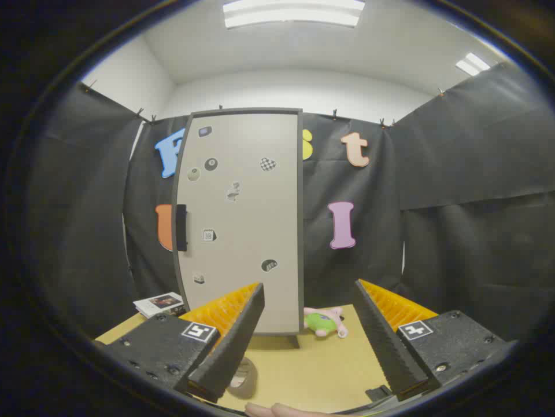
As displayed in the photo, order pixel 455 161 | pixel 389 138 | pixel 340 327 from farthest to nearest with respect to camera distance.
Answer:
pixel 389 138 → pixel 340 327 → pixel 455 161

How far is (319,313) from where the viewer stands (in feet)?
2.288

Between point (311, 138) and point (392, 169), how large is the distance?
0.573 metres

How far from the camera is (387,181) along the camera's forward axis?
3.317ft

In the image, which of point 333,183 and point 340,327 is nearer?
point 340,327

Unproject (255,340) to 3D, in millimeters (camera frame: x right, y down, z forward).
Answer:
(-121, 625, 577)

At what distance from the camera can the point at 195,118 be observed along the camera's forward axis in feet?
1.612

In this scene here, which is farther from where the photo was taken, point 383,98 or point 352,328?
point 383,98

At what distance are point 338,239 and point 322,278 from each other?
1.018 feet

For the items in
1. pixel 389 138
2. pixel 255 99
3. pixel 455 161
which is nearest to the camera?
pixel 455 161

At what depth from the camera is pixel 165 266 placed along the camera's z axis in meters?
1.053

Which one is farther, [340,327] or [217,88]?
[217,88]

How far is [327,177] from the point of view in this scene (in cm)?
111.1

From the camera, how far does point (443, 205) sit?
56.7 centimetres

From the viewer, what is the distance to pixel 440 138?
20.31 inches

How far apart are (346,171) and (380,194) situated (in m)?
0.285

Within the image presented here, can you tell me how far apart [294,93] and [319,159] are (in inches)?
34.71

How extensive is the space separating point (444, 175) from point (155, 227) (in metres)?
1.690

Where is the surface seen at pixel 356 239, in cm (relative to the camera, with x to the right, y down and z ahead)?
(50.5, 23.1, 111.2)

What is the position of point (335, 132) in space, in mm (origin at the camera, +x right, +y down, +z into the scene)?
(385, -605, 1147)

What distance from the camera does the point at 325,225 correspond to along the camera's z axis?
1.107 meters

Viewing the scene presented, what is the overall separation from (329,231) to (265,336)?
30.80 inches

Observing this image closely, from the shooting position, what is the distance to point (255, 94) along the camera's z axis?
1.376 m
